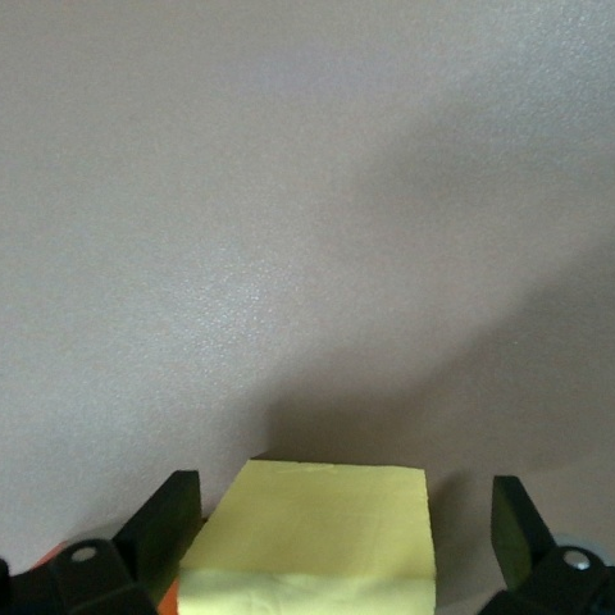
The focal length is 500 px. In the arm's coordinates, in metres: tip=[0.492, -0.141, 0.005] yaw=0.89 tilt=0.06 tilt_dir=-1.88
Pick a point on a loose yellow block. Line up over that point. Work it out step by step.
Loose yellow block: pixel (311, 538)
Where the gripper would land: (347, 500)
Offset right in the image ≈ -0.006 m
Offset up in the image ≈ 0.006 m, ignoring height (the point only appears below the landing spot because of the viewpoint)
Image right, in the arm's axes = (cos(yaw), sin(yaw)) = (cos(0.89), sin(0.89)) = (0.629, 0.777)
Image up, in the arm's axes = (-sin(yaw), cos(yaw)) = (-0.777, 0.629)
Move = offset right × image right + offset up × image up = -0.006 × (0.629, 0.777) + 0.006 × (-0.777, 0.629) = (-0.008, -0.001) m
Target = tip + move = (0.492, -0.141) + (-0.008, -0.001) = (0.484, -0.142) m
Distance to move = √((-0.008)² + (-0.001)²) = 0.008 m
Lined up to begin with (within 0.02 m)? 0.008 < 0.02, so yes
